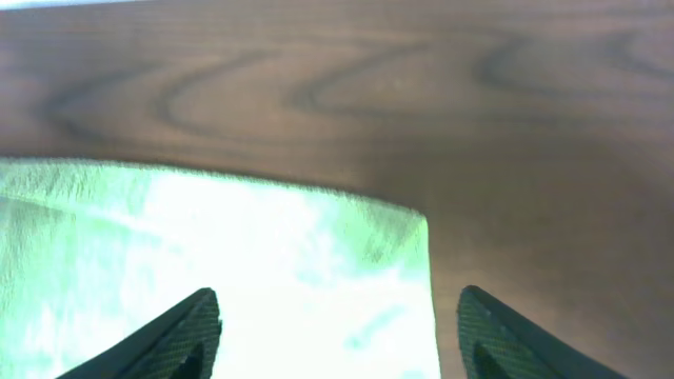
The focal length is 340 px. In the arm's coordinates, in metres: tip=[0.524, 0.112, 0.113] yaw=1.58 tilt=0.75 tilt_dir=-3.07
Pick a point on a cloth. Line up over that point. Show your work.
Cloth: pixel (124, 235)
Where the gripper would land: (347, 305)
Error right in the image ≈ -0.150 m
Error up in the image ≈ 0.043 m
Image right, in the arm's axes = (cos(yaw), sin(yaw)) = (cos(1.58), sin(1.58)) = (-0.009, 1.000)
Image up, in the arm's axes = (-sin(yaw), cos(yaw)) = (-1.000, -0.009)
Move = error right × image right + error up × image up = -0.150 × (-0.009, 1.000) + 0.043 × (-1.000, -0.009) = (-0.042, -0.150) m
Goal = tip + move = (0.524, 0.112) + (-0.042, -0.150) = (0.482, -0.038) m
Length of the move = √((-0.042)² + (-0.150)²) = 0.156 m
Lined up before the move (within 0.02 m)? 0.156 ≥ 0.02, so no
